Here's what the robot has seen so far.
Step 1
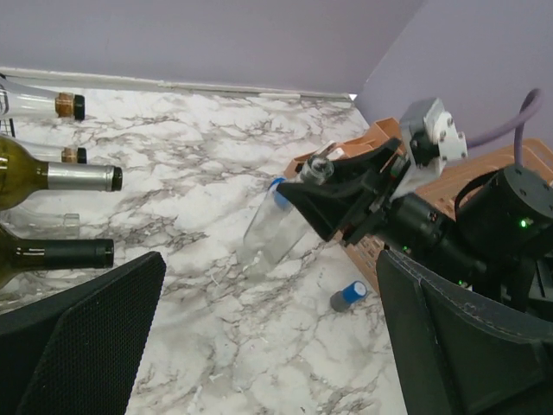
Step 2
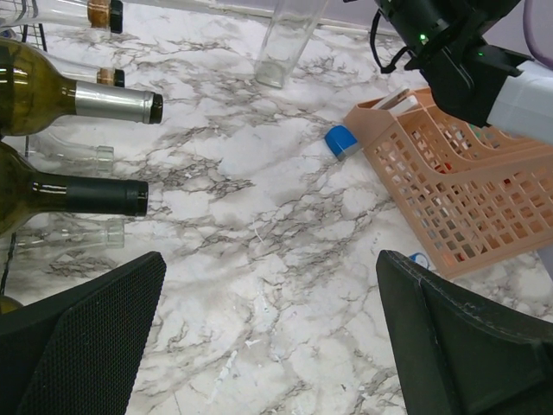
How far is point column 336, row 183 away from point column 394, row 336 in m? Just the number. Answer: 0.467
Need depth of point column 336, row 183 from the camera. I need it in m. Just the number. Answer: 0.585
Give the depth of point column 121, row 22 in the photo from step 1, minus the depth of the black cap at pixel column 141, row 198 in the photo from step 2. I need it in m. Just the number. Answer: 0.342
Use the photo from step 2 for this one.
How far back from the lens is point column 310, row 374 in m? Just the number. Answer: 0.442
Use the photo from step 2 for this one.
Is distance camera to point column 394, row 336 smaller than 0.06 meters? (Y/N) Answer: N.
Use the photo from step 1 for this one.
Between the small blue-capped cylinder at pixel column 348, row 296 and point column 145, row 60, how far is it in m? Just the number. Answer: 0.567
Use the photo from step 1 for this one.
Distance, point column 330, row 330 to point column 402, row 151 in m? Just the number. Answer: 0.338
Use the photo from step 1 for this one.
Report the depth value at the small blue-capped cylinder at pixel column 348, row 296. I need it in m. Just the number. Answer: 0.583
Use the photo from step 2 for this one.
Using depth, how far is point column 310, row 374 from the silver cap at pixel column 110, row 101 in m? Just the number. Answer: 0.361
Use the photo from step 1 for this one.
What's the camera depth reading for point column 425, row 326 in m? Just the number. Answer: 0.100
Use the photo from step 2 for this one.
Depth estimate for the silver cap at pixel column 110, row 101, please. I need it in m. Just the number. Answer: 0.317
